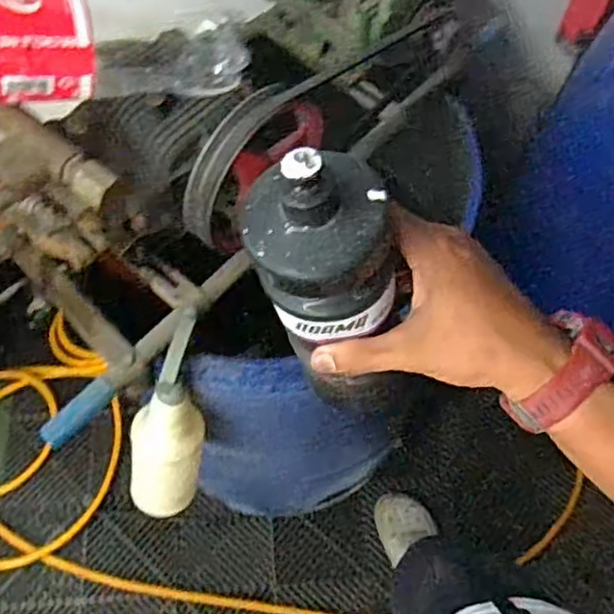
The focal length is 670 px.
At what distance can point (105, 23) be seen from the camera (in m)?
1.092

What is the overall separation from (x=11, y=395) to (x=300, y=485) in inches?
28.82

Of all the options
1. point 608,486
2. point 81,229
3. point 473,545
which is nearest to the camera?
point 608,486

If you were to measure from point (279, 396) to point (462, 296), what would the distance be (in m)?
1.128

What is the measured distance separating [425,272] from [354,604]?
1213 millimetres

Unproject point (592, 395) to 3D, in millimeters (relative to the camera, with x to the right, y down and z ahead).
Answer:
(161, 49, 381)

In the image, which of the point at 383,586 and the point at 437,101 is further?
the point at 383,586

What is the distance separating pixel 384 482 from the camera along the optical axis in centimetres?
147.9

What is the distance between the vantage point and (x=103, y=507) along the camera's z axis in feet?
4.818

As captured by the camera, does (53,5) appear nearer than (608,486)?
No

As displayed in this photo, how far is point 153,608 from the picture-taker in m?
1.409

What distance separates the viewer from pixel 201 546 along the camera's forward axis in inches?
57.15

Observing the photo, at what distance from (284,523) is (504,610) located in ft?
3.111

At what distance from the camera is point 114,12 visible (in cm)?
109.5

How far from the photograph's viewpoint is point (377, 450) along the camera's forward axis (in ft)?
4.879

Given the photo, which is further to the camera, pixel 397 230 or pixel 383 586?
pixel 383 586

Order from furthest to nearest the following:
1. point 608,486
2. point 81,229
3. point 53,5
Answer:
1. point 81,229
2. point 53,5
3. point 608,486

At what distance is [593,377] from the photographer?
1.281 ft

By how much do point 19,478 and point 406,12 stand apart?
125.8 centimetres

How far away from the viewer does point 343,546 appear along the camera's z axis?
1.466 meters

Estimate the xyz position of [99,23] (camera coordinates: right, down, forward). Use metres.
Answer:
(-0.347, -0.474, 1.086)

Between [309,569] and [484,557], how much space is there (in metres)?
0.367

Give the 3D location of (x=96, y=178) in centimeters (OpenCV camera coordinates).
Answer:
(-17.7, -10.8, 55.2)
